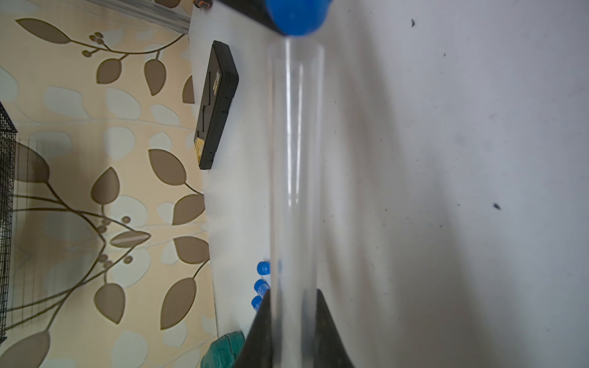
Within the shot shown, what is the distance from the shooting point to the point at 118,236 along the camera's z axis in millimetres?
485

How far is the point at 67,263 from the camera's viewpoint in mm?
432

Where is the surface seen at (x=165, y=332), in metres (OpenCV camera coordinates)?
(-0.313, 0.338, 0.498)

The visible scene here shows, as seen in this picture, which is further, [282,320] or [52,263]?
[52,263]

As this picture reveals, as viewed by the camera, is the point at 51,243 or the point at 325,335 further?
the point at 51,243

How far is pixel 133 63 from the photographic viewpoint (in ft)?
1.88

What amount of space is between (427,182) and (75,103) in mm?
726

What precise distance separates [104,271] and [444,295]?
63.0cm

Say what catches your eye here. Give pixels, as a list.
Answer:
- test tube (294,159)

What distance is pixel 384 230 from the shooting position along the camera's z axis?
0.14 m

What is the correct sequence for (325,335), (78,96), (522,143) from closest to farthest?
(325,335) → (522,143) → (78,96)

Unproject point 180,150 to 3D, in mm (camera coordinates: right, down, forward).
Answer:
(-330, -91, 595)

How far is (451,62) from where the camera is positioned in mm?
103

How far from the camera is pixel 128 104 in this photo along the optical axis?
54.8cm

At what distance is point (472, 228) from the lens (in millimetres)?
100

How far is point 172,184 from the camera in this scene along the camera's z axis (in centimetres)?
56.8

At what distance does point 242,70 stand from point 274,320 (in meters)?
0.33

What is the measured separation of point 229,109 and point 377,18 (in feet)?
0.96
